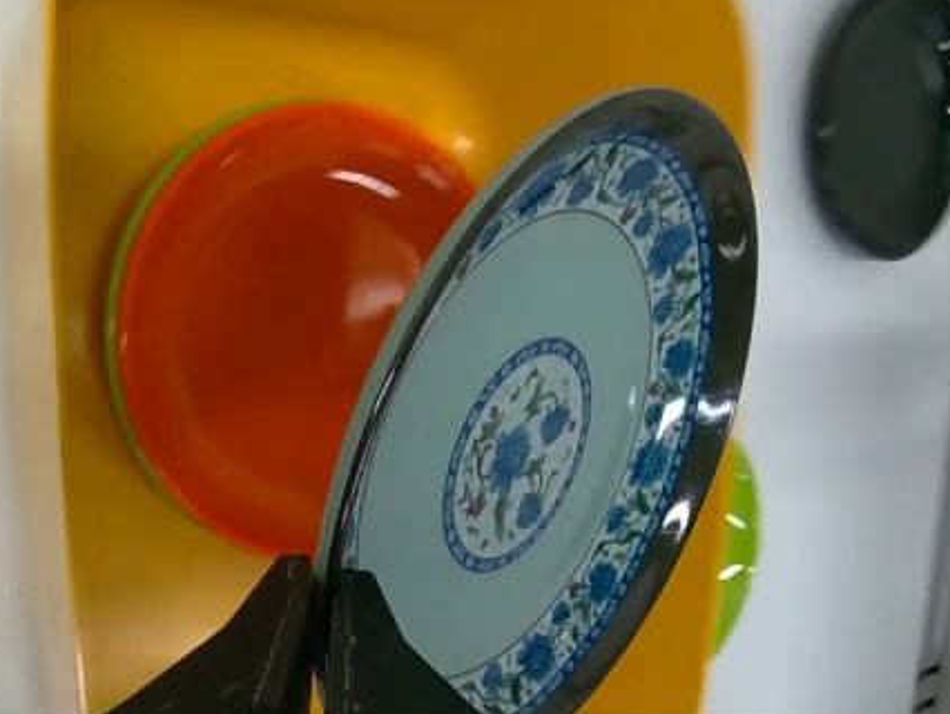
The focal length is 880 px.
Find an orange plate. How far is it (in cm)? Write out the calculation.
Position in the image: (279, 317)
Edge pixels: (171, 498), (347, 103)
Size in pixels = sqrt((347 - 171)**2 + (498 - 103)**2) = 432 px
Actual size ~ 13.6 cm
Depth = focal length * actual size / size in pixels = 880 * 13.6 / 432 = 27.7 cm
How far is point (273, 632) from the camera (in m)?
0.11
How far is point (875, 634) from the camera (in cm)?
59.6
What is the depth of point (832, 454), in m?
0.52
